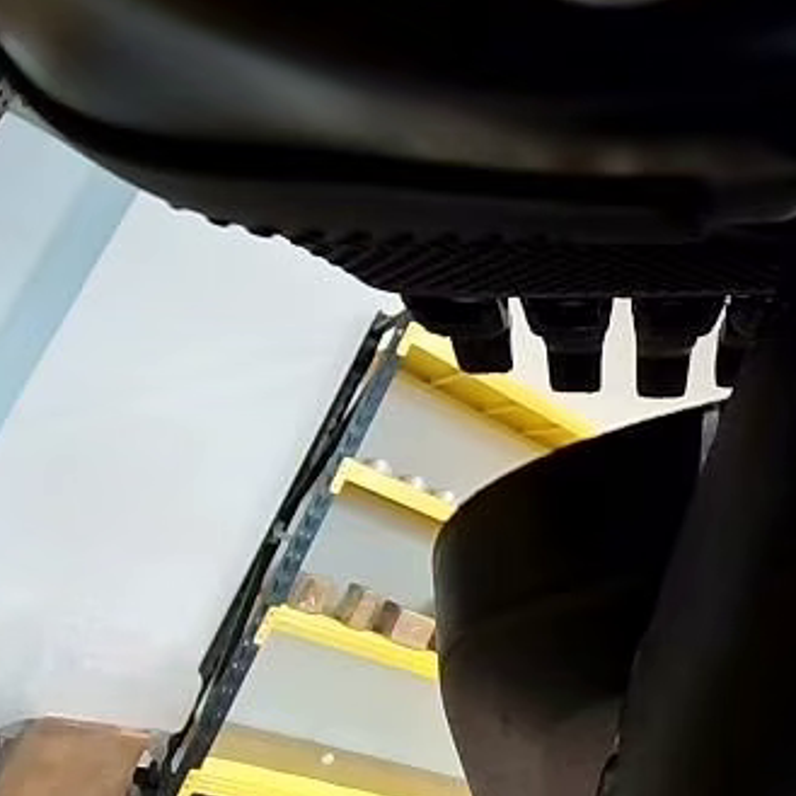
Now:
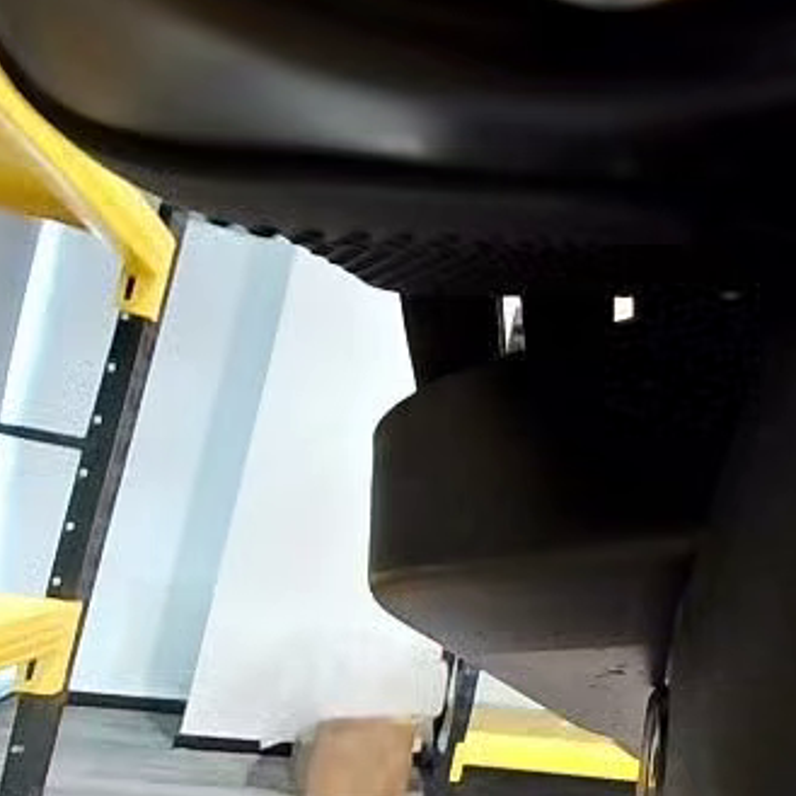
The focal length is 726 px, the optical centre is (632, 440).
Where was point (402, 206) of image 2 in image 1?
on the gripper
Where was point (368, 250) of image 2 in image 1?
on the gripper
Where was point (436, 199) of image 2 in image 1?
on the gripper
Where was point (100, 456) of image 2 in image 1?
out of view
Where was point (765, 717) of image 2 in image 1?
on the gripper
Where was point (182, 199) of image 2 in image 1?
on the gripper
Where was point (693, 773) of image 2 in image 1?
on the gripper
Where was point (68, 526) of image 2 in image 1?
out of view
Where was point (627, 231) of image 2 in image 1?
on the gripper
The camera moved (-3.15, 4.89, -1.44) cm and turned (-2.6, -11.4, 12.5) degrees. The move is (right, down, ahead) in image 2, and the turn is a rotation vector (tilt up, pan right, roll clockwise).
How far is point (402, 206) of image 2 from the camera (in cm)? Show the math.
Same point in image 1: it moves with the camera, so can't triangulate
Depth: about 5.9 cm
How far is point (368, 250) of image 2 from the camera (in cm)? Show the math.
Same point in image 1: it moves with the camera, so can't triangulate
Depth: about 7.2 cm
